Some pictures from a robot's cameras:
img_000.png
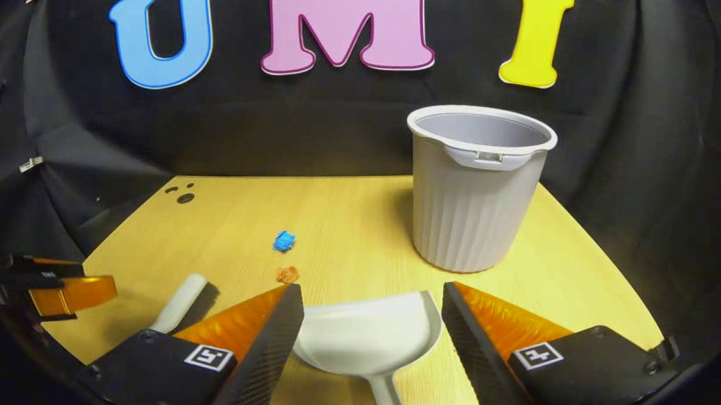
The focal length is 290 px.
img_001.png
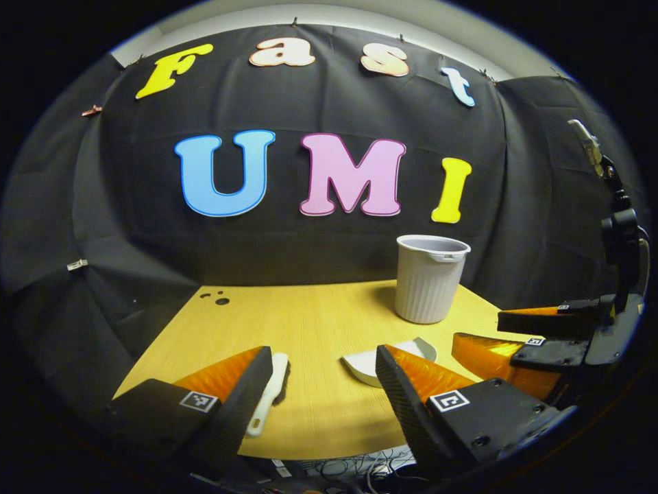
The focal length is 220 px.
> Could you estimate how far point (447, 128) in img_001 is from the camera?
0.650 meters or so.
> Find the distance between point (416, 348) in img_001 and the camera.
Its depth is about 0.478 meters.
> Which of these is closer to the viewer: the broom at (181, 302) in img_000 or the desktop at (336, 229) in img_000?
The broom, it seems.
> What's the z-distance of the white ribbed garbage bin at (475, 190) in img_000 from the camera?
The white ribbed garbage bin at (475, 190) in img_000 sits about 0.323 meters away.
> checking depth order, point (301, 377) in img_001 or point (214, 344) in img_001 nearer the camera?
Point (301, 377) in img_001 is the nearer one.
